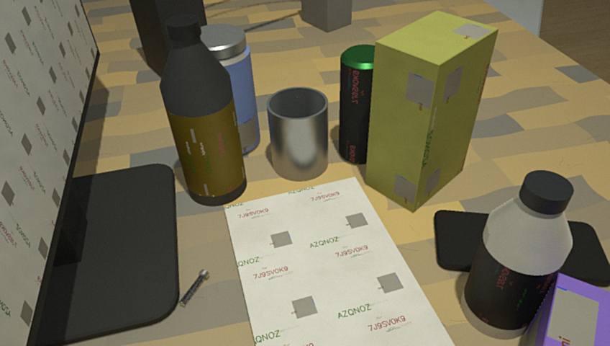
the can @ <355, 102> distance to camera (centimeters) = 48.6
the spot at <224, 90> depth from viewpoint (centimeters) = 42.4
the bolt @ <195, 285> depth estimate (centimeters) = 41.1
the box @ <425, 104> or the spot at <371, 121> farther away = spot at <371, 121>
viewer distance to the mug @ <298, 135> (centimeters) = 48.2
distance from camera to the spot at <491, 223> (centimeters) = 32.6
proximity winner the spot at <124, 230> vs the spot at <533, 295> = spot at <533, 295>
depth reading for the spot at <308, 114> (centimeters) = 53.9
